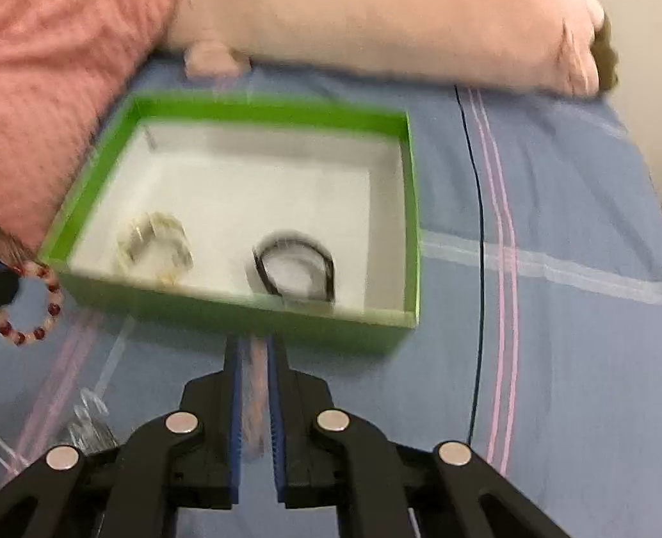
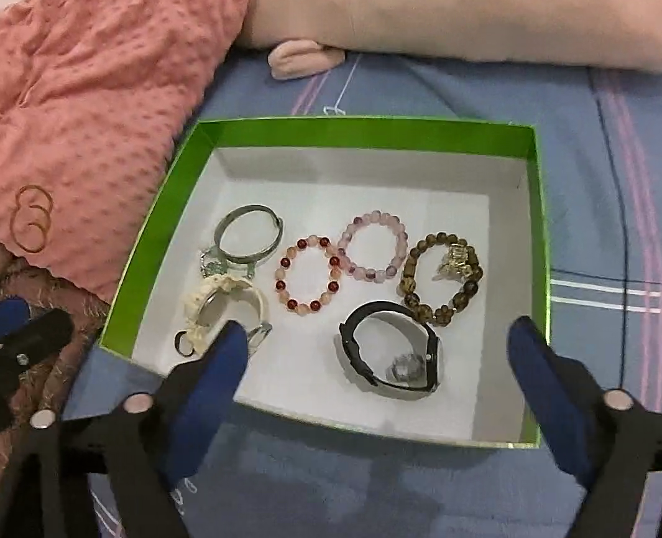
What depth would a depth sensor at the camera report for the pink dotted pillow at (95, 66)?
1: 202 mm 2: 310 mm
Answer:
2
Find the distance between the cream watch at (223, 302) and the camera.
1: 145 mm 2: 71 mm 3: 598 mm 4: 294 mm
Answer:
4
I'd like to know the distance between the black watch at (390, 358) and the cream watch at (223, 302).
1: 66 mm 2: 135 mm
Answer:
2
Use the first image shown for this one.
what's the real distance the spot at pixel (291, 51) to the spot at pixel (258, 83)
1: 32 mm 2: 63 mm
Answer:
2
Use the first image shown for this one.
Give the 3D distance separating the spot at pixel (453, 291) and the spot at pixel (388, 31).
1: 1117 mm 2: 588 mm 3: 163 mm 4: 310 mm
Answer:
4
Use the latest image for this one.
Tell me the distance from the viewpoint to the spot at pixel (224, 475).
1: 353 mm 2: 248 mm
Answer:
2
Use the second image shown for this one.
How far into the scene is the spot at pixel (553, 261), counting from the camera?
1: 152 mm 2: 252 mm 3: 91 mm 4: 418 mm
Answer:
2
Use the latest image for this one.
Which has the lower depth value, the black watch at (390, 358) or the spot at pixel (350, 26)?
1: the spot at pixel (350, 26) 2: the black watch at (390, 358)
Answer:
2
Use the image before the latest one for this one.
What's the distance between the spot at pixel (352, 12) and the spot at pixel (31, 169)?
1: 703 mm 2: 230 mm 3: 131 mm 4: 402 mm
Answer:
4
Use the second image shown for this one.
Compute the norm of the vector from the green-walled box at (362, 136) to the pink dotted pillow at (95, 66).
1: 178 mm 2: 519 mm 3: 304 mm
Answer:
3
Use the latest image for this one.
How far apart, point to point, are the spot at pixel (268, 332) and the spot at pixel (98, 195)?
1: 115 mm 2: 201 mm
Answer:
2
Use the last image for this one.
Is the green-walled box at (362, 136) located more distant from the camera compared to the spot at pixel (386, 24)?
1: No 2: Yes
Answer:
1
